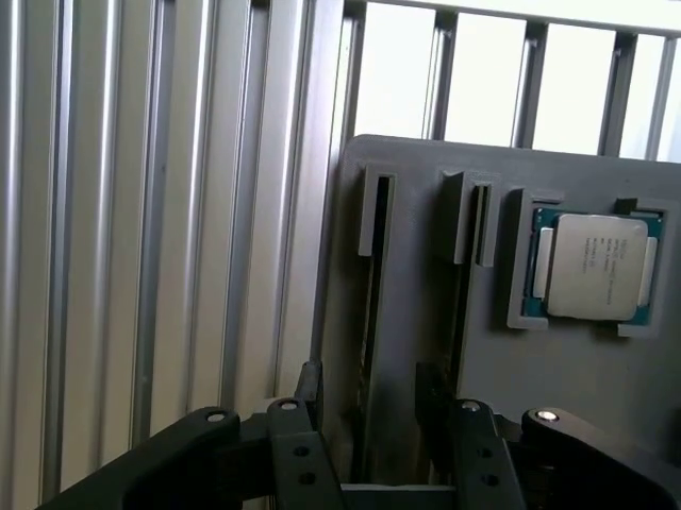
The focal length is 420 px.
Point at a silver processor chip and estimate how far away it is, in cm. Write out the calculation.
Position in the image: (599, 250)
Endpoints: (591, 318), (603, 216)
Apparent size = sqrt((603 - 591)^2 + (318 - 216)^2) = 103 px
Physical size: about 4.2 cm
Depth = focal length * physical size / apparent size = 420 * 4.2 / 103 = 17.1 cm
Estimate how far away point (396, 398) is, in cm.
18.7
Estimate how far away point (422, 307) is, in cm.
18.4
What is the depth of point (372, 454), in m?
0.19
